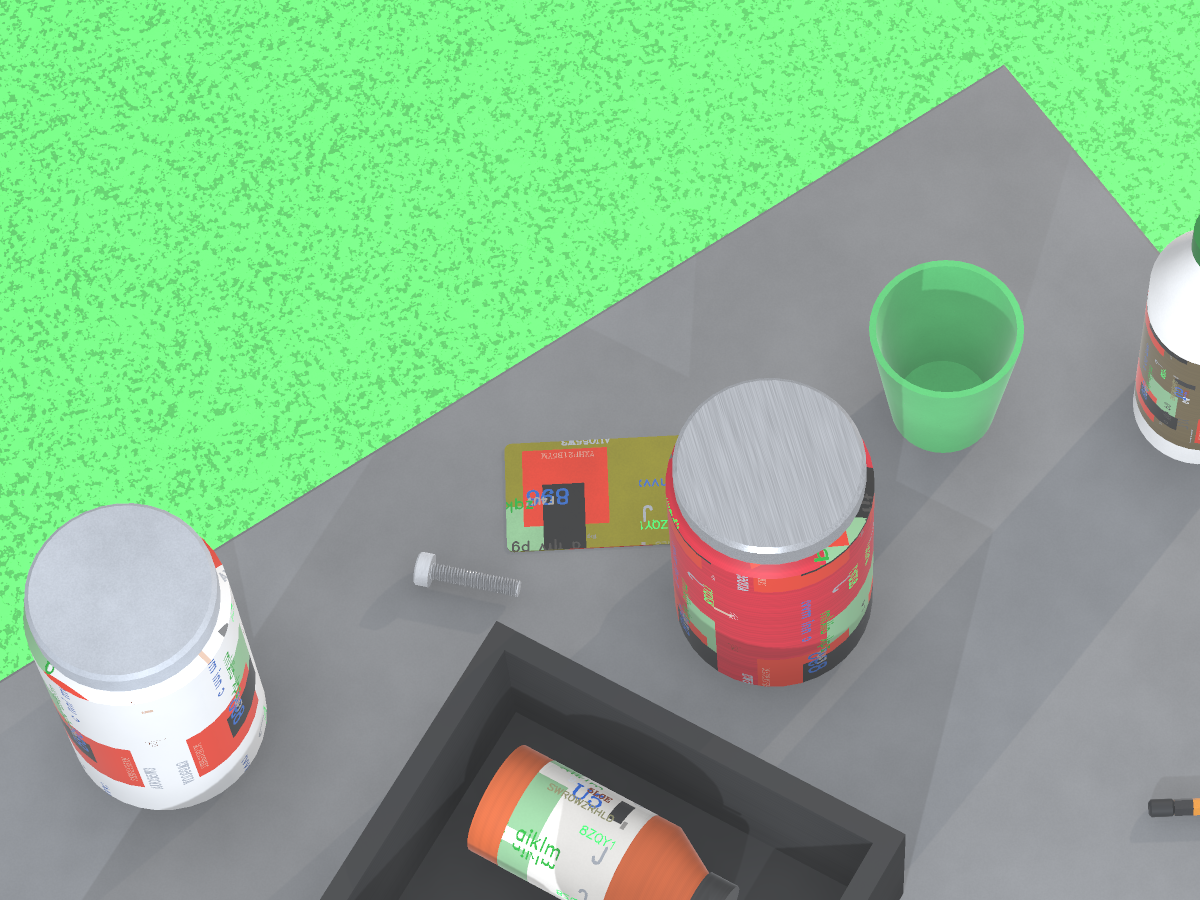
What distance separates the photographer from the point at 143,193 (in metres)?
3.025

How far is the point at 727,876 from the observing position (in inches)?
73.80

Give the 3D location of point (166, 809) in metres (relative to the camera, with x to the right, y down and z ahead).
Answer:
(-0.191, 0.158, 1.897)

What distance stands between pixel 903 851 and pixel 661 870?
103 mm

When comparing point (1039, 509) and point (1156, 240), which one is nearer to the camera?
point (1039, 509)

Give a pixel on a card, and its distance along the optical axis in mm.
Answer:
[587,493], 1958 mm

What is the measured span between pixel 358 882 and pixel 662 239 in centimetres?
123.6

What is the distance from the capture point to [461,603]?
1939mm

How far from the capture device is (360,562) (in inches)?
76.77

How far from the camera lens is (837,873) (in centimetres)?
186.1

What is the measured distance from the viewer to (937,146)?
2.026m

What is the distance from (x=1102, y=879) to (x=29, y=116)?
1.407 metres

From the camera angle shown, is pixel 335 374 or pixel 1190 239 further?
pixel 335 374

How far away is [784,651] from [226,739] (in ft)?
0.803

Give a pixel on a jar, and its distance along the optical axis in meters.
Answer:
(144,656), 1.772 meters

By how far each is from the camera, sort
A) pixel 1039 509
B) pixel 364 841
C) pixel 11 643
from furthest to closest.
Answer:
pixel 11 643, pixel 1039 509, pixel 364 841

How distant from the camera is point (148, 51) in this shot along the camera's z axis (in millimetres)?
3074

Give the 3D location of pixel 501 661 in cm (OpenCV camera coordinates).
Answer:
(-4.2, 9.1, 185.1)

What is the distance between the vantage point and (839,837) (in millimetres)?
1819
